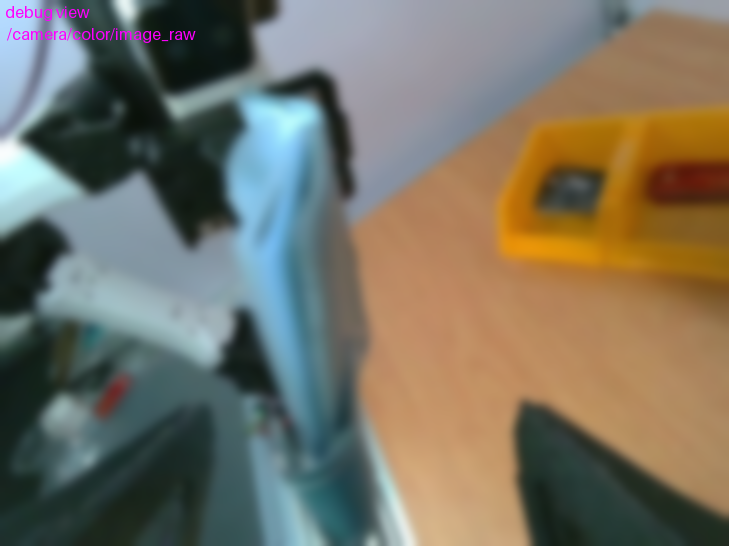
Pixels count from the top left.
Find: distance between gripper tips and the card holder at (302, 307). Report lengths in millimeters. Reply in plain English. Straight-line range from the fingertips to the card holder at (302, 307): 32mm.
